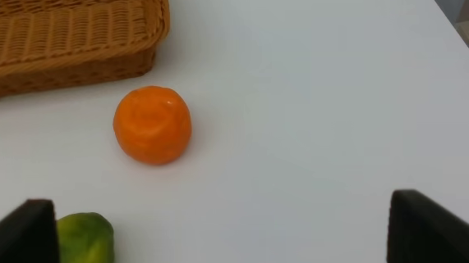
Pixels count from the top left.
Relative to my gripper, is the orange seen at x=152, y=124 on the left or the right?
left
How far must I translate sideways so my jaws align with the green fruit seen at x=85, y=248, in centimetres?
9.1 left
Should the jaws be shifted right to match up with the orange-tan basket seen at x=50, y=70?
No
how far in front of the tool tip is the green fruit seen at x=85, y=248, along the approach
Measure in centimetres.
19.4
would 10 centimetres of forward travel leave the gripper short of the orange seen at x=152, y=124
Yes
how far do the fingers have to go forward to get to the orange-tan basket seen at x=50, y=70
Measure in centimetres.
38.2
